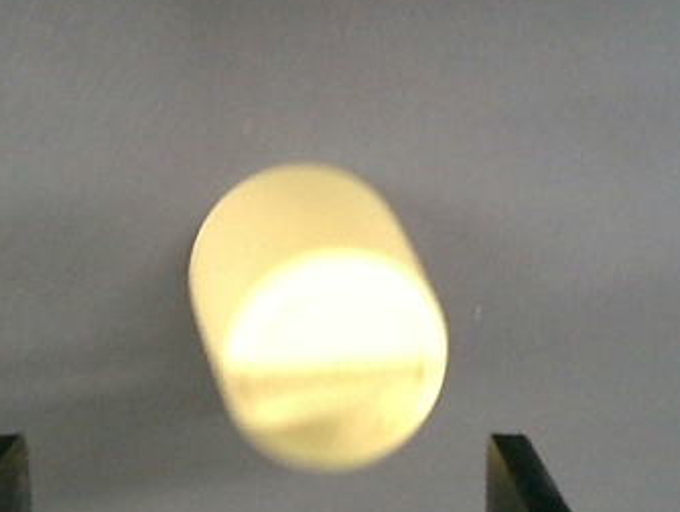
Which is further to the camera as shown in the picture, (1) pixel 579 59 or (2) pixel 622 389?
(2) pixel 622 389

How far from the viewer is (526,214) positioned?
0.935 feet

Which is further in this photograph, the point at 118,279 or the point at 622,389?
the point at 622,389

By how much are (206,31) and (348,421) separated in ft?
0.436

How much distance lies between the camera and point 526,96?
0.901ft

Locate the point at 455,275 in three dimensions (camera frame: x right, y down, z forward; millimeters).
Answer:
(41, 6, 286)

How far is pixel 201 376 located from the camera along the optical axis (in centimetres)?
27.9

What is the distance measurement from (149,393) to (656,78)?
0.694 feet

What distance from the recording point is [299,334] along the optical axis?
197 millimetres

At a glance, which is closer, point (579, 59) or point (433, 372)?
point (433, 372)

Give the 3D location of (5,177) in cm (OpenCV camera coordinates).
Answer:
(-11.1, -2.6, 25.1)

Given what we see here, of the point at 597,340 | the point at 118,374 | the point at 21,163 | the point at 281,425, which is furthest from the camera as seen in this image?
the point at 597,340

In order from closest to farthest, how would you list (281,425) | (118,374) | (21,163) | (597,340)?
(281,425), (21,163), (118,374), (597,340)

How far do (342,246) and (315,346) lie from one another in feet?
0.089

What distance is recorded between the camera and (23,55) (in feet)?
0.798

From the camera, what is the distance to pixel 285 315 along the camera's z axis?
197mm

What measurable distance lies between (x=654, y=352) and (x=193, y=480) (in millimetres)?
178

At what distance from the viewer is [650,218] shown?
11.56 inches

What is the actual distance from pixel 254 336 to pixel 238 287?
17 millimetres

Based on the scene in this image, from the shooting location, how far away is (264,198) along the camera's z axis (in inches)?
9.72

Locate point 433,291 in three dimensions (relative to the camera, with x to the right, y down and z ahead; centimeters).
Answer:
(3.3, 1.2, 28.7)

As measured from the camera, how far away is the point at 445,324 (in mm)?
290

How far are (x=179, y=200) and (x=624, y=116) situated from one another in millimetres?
160
